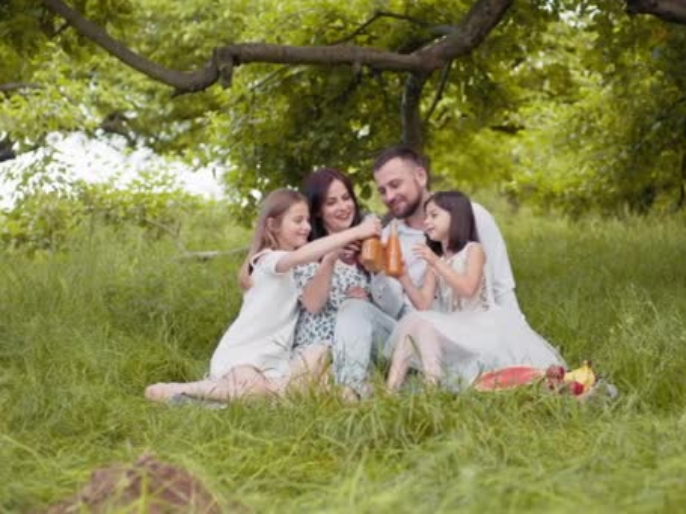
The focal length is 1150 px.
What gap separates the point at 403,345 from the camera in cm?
512

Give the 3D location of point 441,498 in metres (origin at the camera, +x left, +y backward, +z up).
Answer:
(-0.28, -3.26, -0.68)

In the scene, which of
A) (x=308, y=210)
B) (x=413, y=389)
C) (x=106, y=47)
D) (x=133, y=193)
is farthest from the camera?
(x=133, y=193)

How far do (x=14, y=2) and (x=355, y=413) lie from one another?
4291 millimetres

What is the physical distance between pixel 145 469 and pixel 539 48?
8.09 meters

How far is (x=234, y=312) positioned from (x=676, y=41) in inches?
166

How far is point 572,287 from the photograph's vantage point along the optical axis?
7.98 meters

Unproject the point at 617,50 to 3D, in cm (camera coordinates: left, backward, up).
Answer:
(-224, -934, 169)

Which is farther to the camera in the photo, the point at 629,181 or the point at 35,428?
the point at 629,181

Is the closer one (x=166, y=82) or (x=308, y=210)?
(x=308, y=210)

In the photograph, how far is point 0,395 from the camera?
190 inches

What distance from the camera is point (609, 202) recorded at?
14.2 m

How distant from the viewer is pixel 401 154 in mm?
5786

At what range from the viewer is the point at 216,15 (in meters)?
21.5

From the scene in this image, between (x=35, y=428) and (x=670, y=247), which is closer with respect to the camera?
(x=35, y=428)

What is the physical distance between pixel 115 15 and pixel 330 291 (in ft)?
11.2

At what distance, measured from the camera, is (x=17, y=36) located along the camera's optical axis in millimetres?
7362

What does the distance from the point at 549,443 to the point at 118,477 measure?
4.89 feet

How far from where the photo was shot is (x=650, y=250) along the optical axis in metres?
9.34

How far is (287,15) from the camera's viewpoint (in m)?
9.97

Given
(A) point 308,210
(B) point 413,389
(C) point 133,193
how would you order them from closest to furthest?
1. (B) point 413,389
2. (A) point 308,210
3. (C) point 133,193

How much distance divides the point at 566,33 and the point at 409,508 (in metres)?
12.2

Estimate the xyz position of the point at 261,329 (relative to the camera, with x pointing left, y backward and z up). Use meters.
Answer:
(0.40, -5.64, -0.35)
